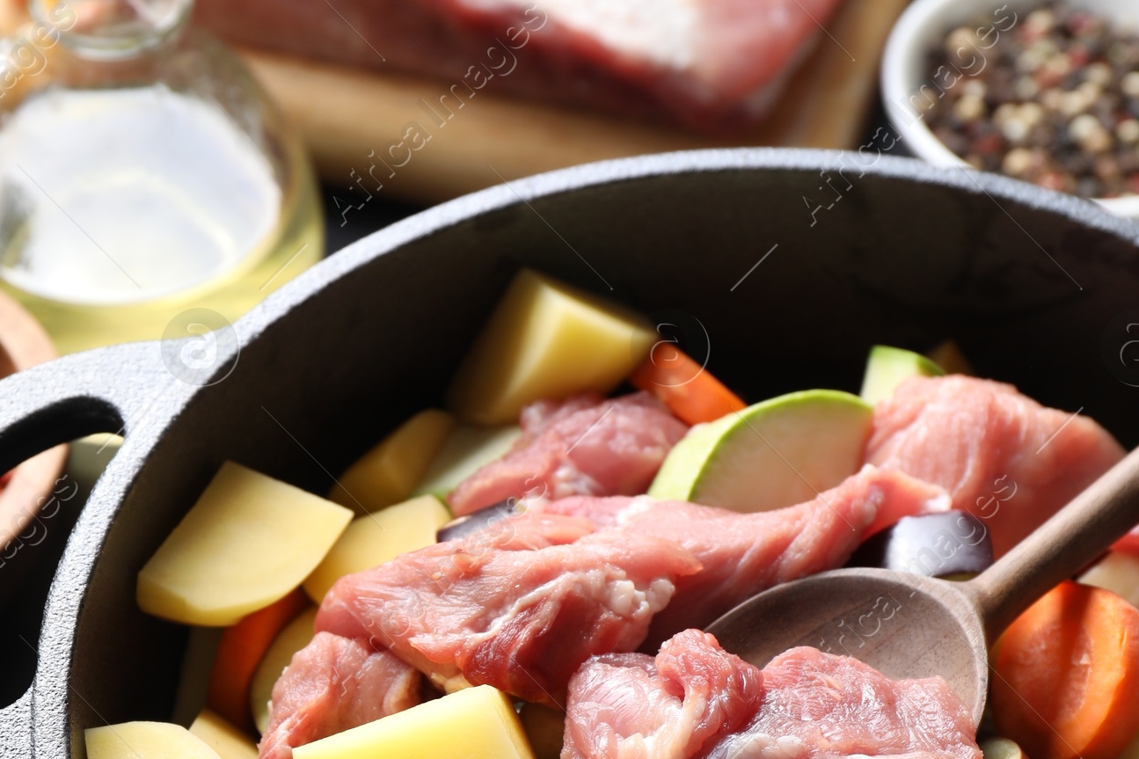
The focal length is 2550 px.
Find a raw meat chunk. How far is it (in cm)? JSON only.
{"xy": [597, 580], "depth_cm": 38.9}
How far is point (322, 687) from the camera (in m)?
0.393
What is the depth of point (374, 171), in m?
0.572
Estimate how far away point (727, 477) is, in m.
0.420
